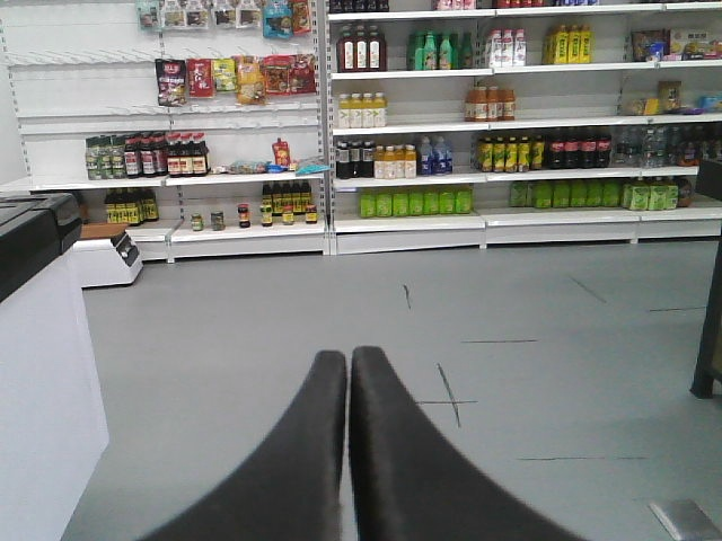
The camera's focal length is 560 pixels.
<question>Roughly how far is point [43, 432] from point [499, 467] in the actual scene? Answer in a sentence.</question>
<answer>The distance is about 1.11 m.</answer>
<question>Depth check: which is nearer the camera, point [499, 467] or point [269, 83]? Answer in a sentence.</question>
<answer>I'd say point [499, 467].</answer>
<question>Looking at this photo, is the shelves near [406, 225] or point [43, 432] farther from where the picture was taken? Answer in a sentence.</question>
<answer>The shelves near [406, 225], it's more distant.</answer>
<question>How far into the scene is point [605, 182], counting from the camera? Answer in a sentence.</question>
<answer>The camera is 3.42 m from point [605, 182].</answer>
